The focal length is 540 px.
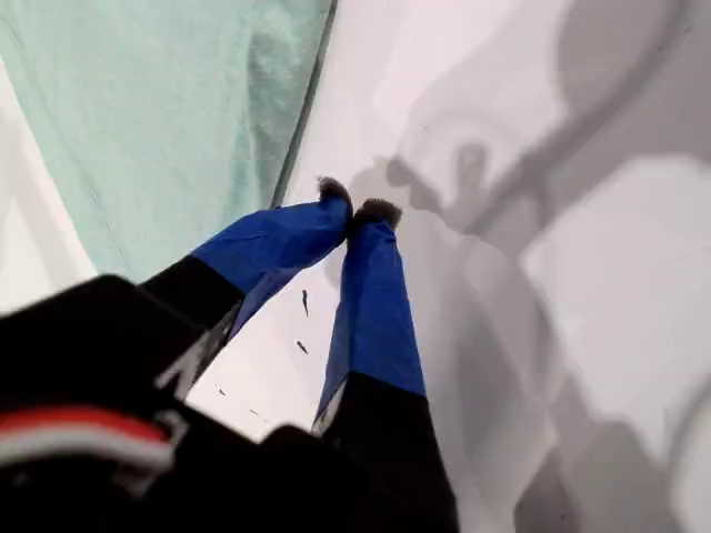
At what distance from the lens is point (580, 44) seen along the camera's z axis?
0.394 feet

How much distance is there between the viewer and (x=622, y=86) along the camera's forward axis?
11.8 centimetres

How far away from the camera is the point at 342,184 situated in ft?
0.590

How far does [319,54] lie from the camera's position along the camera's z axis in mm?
165
